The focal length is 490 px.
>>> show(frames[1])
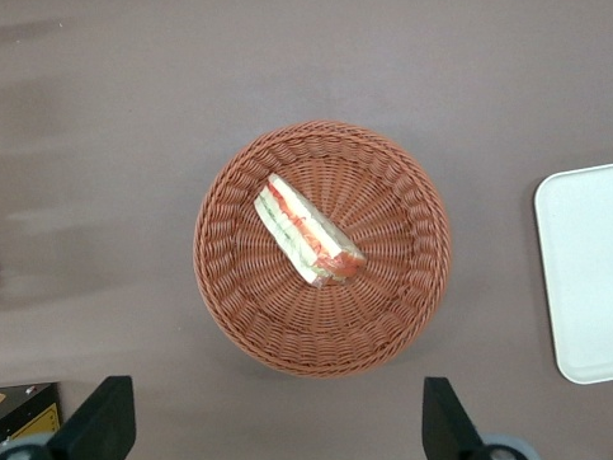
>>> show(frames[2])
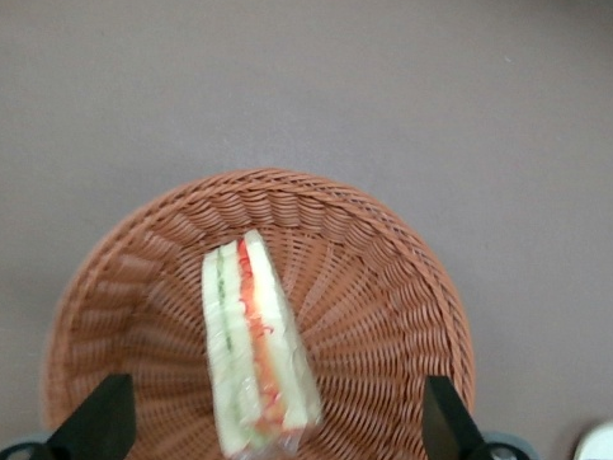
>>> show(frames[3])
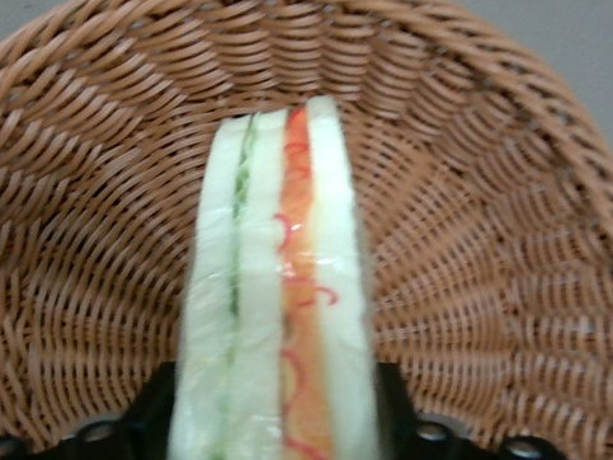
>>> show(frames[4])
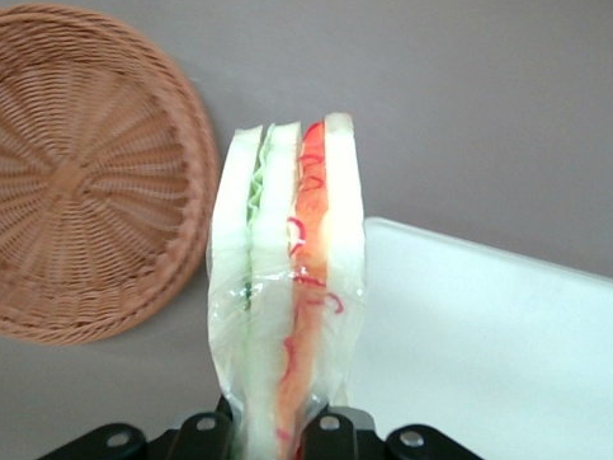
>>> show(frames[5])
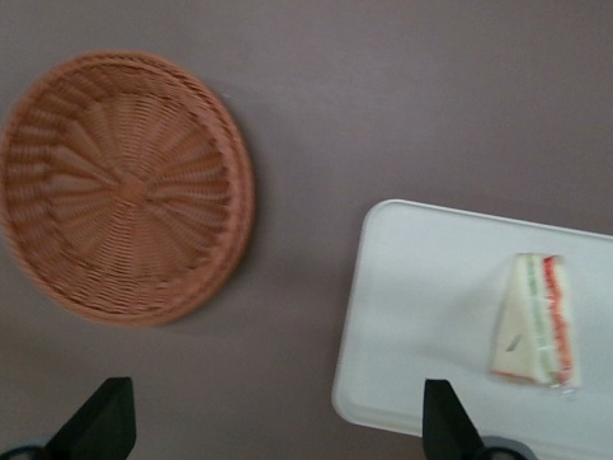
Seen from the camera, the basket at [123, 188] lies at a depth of 56.8 cm.
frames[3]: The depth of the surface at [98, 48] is 16.9 cm.
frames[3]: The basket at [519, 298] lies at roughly 21.5 cm from the camera.
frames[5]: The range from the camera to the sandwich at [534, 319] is 49.1 cm.
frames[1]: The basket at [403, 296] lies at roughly 59.0 cm from the camera.
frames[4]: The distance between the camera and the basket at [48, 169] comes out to 46.8 cm.
